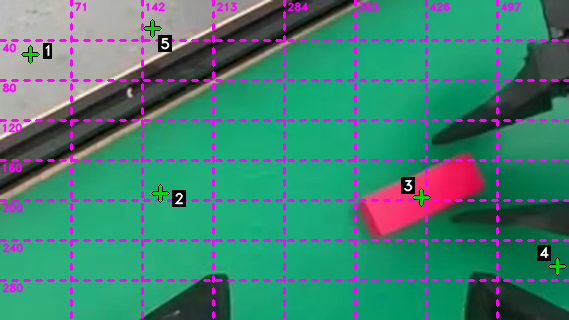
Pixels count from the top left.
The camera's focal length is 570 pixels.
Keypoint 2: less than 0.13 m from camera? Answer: no
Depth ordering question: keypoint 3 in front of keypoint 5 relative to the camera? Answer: yes
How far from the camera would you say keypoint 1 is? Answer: about 1.216 m
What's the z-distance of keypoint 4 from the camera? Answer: about 0.344 m
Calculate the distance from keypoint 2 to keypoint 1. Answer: about 1.042 m
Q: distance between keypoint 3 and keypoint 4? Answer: about 0.103 m
